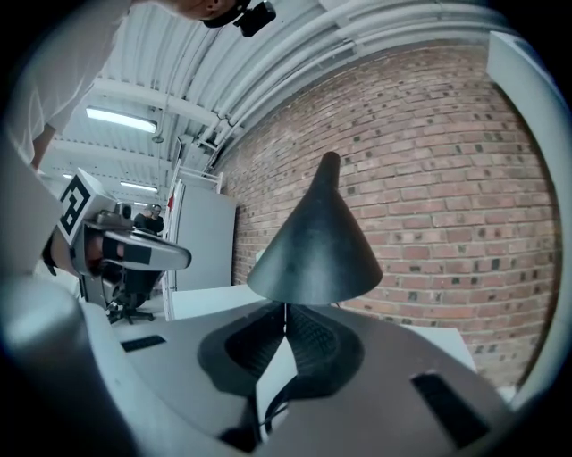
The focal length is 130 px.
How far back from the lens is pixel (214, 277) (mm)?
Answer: 1069mm
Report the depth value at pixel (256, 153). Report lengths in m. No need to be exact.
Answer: 1.27m
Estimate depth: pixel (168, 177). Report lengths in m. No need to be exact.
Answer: 3.18m
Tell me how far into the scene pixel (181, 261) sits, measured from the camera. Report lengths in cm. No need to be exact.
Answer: 13cm
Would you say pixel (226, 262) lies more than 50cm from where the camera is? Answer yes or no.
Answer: Yes
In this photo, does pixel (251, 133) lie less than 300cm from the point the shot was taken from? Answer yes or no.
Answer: Yes
